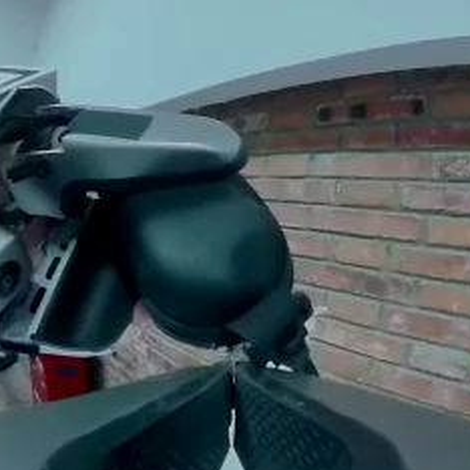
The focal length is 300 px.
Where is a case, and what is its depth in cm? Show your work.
Location: (199, 258)
Endpoints: (187, 185), (225, 345)
Size in pixels = √((225 - 187)² + (345 - 185)²) = 164 px
Physical size ≈ 6.7 cm
Depth = focal length × physical size / size in pixels = 300 × 6.7 / 164 = 12.3 cm
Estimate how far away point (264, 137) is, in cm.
74.6
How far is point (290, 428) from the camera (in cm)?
7.7
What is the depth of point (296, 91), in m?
0.69
